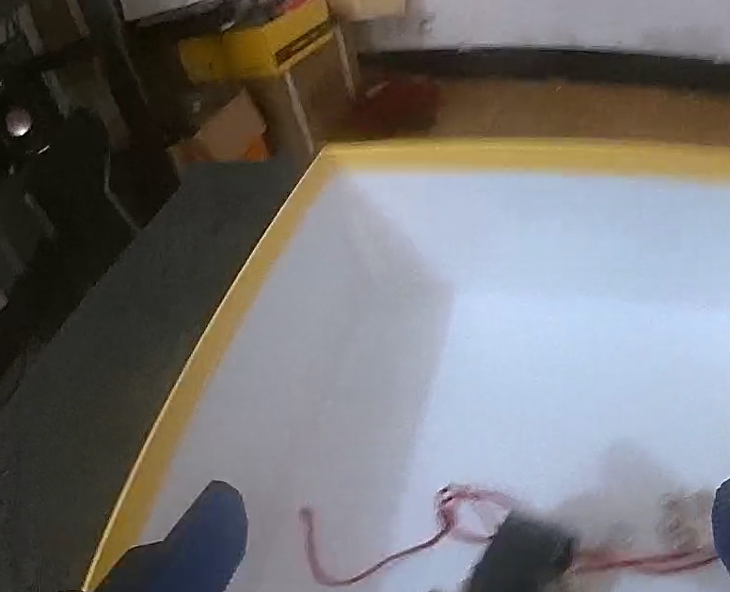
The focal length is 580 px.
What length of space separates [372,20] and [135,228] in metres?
0.953

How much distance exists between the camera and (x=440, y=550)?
0.240 meters

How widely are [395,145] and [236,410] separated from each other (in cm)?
14.8

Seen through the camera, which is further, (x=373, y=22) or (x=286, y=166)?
(x=373, y=22)

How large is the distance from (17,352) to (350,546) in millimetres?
1242

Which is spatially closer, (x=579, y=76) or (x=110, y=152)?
(x=110, y=152)

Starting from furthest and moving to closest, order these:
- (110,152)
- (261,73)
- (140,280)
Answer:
(261,73), (110,152), (140,280)

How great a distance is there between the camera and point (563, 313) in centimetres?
31.4

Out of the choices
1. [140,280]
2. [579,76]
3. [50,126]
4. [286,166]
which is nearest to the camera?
[140,280]

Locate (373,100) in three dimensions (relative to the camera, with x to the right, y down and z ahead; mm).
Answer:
(11, -495, 1407)

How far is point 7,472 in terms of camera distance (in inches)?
13.34

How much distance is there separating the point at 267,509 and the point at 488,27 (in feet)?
4.926

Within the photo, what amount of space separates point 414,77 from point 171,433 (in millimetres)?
1610

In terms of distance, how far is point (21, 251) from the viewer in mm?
962

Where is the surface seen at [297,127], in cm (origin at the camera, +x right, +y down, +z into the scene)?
(-16.4, -38.8, 129.6)

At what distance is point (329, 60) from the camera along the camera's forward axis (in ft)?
4.354

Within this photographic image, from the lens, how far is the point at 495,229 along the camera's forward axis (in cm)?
29.6

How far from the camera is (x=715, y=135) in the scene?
115.1cm

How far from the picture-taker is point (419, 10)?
148.7 centimetres

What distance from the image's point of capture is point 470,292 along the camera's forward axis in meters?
0.338

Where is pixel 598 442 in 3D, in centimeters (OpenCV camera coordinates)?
(11.1, 7.1, 25.5)

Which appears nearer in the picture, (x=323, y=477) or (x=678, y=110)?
(x=323, y=477)

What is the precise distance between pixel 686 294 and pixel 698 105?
4.205 ft
